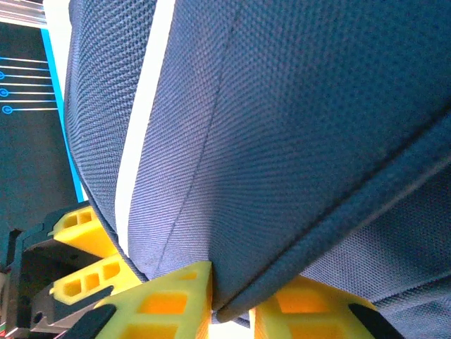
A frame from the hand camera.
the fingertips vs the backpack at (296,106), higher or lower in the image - Lower
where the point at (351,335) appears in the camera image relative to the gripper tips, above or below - Below
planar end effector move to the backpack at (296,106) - Right: 1 cm / up: 6 cm
